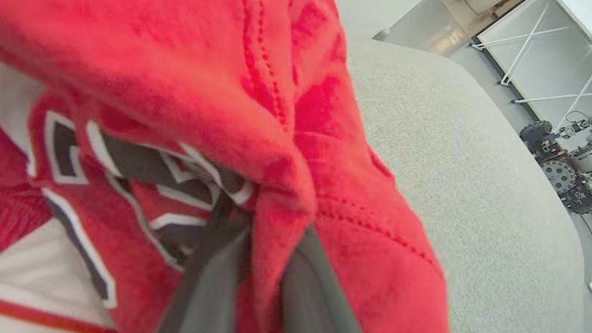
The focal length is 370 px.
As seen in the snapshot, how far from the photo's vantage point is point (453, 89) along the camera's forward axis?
0.588 m

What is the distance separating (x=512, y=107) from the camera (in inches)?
125.38

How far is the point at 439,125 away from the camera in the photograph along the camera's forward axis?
1.504 ft

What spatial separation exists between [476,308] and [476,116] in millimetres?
393

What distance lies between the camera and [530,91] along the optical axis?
10.757ft

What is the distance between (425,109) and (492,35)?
3.548 m

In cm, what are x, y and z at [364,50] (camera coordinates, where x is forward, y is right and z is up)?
(42.6, 7.7, 13.3)

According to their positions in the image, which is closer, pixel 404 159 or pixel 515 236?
pixel 404 159

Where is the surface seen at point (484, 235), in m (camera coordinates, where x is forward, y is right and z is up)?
(0.380, 0.179, -0.066)

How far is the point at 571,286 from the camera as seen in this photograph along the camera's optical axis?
52.0cm

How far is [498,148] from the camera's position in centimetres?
59.5

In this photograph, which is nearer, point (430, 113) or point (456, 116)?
point (430, 113)

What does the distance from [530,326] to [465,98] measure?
0.368 meters

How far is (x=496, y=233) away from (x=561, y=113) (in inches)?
132.59

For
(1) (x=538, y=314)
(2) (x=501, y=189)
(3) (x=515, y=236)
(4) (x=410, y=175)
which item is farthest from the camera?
(2) (x=501, y=189)

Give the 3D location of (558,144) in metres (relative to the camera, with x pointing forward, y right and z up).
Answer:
(2.495, 1.638, 0.140)

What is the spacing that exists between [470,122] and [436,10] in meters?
3.518

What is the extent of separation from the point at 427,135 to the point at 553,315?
0.227 m

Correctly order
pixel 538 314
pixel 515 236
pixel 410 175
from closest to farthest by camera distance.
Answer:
pixel 410 175
pixel 538 314
pixel 515 236

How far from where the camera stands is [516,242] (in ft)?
1.454

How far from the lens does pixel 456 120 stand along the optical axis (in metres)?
0.515

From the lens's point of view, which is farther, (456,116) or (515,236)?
(456,116)

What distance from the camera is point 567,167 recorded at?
8.047ft
